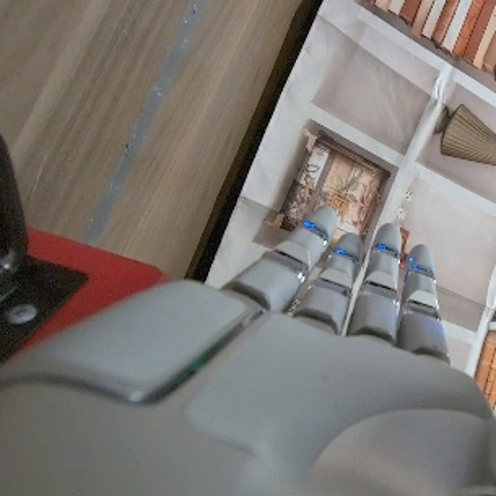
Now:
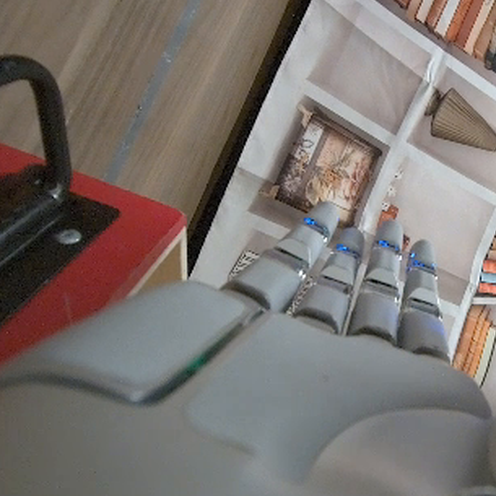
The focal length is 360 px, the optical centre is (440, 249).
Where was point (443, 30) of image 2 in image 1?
[450, 44]
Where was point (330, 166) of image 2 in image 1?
[337, 191]
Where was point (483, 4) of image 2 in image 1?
[492, 15]
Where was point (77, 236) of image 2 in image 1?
[31, 312]
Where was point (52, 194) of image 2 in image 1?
[3, 264]
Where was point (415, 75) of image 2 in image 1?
[423, 93]
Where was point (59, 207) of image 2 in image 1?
[11, 278]
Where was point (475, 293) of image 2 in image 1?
[492, 317]
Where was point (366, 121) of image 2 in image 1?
[374, 142]
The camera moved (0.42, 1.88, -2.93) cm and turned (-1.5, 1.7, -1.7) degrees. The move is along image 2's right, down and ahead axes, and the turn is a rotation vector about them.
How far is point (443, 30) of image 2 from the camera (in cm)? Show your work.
Match in image 1: (450, 44)
Lens distortion: small, but non-square pixels can throw off triangulation
Depth ≈ 57.0 cm
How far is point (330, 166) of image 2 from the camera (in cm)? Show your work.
Match in image 1: (337, 191)
Lens distortion: small, but non-square pixels can throw off triangulation
Depth ≈ 53.7 cm
